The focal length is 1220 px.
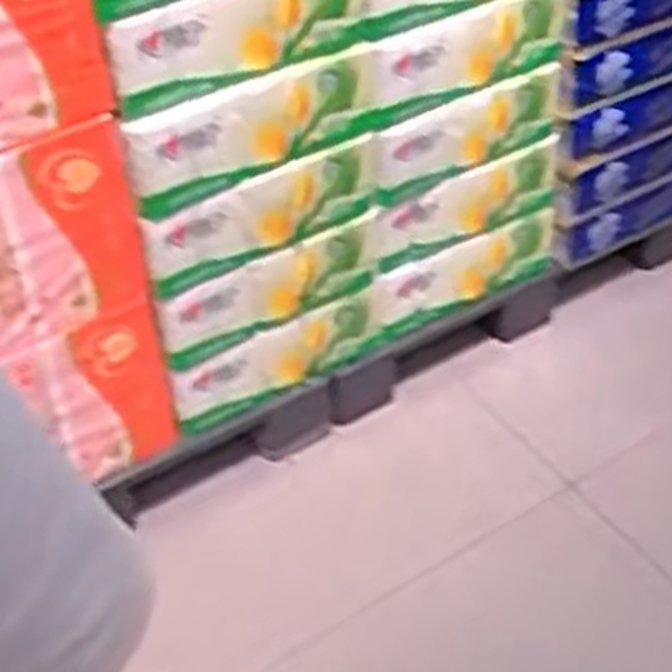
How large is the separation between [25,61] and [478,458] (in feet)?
3.201

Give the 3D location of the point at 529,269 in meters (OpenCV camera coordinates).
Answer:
(0.337, -0.116, 2.115)

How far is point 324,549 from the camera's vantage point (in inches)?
78.26

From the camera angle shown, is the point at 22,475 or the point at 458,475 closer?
the point at 22,475

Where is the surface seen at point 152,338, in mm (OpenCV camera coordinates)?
(-257, 0, 1763)

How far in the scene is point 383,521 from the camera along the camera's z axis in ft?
6.524

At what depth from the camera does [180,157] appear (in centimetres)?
157.9

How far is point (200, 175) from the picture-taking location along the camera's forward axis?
1607 mm

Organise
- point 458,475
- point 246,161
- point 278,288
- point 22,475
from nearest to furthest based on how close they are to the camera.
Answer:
1. point 22,475
2. point 246,161
3. point 278,288
4. point 458,475

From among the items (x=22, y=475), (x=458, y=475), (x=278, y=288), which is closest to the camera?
(x=22, y=475)

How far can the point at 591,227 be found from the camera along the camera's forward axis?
2120 mm

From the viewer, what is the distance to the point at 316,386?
198.7 cm

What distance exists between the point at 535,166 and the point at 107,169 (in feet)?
2.463

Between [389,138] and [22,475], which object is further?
[389,138]

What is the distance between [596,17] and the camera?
6.069ft

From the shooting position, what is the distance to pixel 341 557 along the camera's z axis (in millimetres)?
1982

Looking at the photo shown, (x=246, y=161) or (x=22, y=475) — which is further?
(x=246, y=161)

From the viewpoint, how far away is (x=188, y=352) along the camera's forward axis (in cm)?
179.4

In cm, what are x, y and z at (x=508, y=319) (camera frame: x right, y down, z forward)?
(30.6, -3.0, 216.2)

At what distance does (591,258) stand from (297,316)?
622 mm

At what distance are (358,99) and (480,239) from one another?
415 mm

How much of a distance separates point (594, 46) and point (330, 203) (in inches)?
19.89

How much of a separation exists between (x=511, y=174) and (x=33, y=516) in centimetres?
169.8
